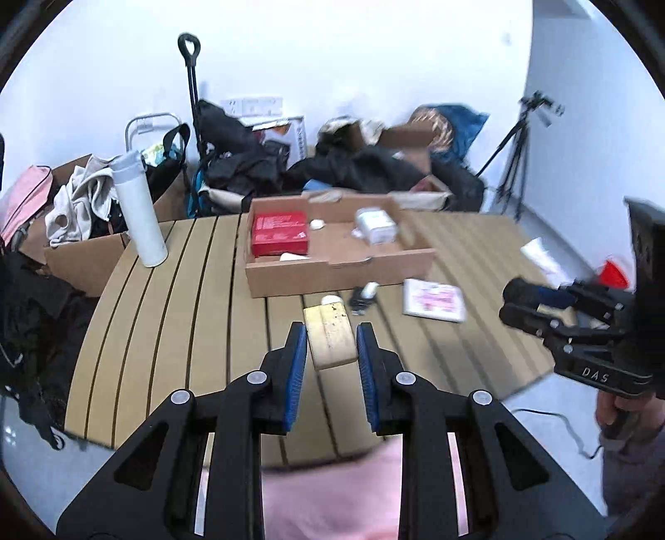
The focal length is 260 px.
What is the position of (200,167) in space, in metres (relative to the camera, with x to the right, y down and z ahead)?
(-0.374, -0.279, 0.633)

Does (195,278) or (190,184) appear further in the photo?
(190,184)

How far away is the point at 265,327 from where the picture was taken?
353 millimetres

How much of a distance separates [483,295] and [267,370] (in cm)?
47.6

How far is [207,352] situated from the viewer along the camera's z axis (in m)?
0.309

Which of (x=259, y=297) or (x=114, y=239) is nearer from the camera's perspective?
(x=259, y=297)

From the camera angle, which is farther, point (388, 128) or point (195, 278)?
point (388, 128)

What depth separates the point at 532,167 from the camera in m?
1.821

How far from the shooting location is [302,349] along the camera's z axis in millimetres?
105

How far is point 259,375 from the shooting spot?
0.256 ft

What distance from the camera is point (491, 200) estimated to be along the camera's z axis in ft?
3.824

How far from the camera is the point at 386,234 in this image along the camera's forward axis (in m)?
0.514

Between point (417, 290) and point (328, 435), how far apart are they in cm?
26.9

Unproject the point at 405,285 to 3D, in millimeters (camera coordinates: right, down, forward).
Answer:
(129, 35, 423)

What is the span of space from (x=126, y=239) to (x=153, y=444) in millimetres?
645

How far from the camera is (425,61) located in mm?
811

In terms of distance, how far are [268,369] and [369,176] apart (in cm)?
63.7

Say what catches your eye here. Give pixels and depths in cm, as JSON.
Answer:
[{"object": "tripod", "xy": [515, 158], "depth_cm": 95.5}, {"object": "white bottle", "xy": [137, 214], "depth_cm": 34.7}, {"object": "cardboard tray", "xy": [333, 276], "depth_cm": 39.4}, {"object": "tan wooden block", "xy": [329, 335], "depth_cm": 11.9}, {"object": "red box", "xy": [279, 238], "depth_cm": 45.2}, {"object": "slatted table", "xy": [175, 299], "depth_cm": 36.9}]
